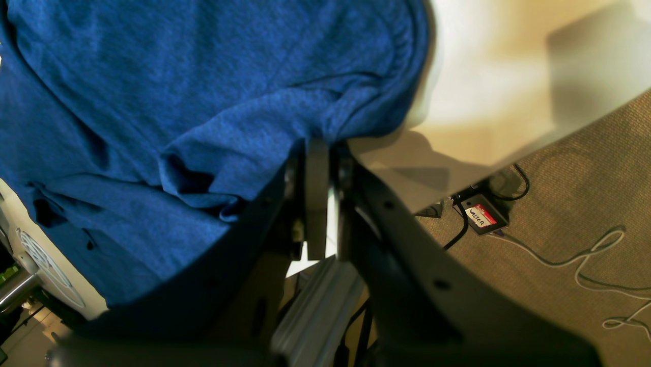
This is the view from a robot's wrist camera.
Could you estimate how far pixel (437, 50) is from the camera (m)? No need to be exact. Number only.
0.09
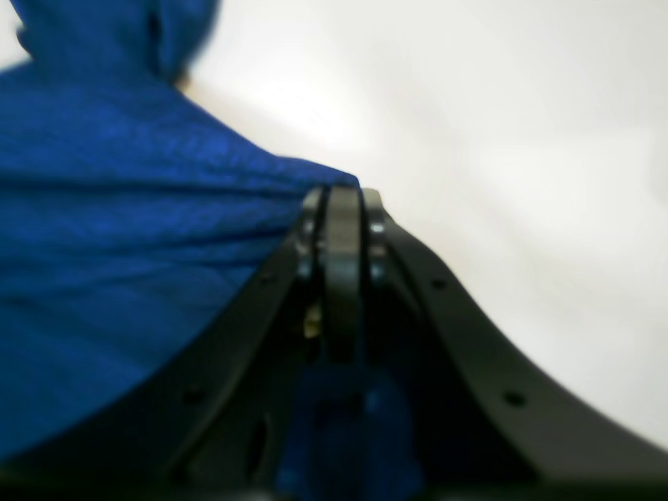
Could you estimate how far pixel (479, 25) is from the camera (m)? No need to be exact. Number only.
0.17
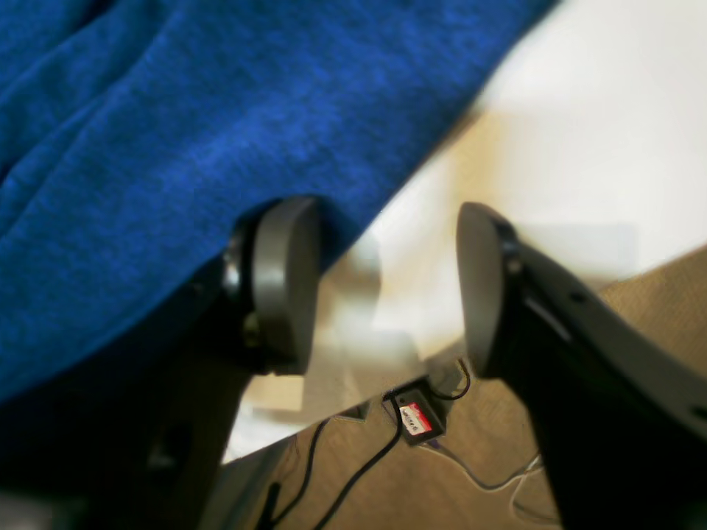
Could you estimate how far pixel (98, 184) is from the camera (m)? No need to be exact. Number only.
0.12
